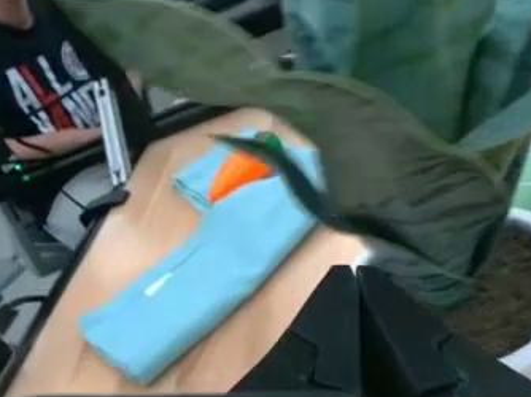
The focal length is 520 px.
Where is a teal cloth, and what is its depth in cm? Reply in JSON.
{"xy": [142, 331], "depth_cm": 35.7}
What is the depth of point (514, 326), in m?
0.177
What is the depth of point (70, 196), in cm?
83.8
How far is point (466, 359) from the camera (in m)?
0.068
